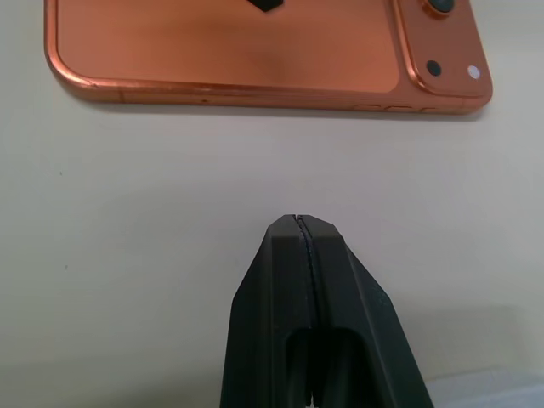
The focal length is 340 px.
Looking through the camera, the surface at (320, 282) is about 6.4cm away.
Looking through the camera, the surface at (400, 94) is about 13.2cm away.
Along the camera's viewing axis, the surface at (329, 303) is 6.0cm out.
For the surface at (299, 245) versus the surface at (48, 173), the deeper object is the surface at (48, 173).
